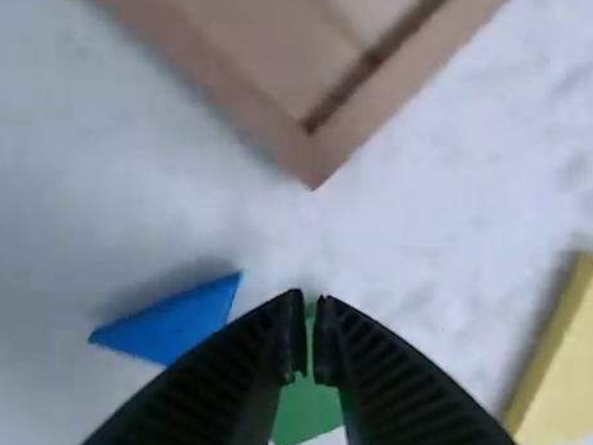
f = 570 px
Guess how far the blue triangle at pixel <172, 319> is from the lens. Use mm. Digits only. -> 152
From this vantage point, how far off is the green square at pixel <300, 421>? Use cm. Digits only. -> 15.0
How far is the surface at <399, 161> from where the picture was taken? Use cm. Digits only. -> 14.1
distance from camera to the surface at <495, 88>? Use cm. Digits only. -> 13.4
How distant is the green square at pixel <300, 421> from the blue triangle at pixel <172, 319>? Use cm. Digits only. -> 4.3
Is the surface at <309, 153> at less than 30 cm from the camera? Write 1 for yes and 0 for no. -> 1
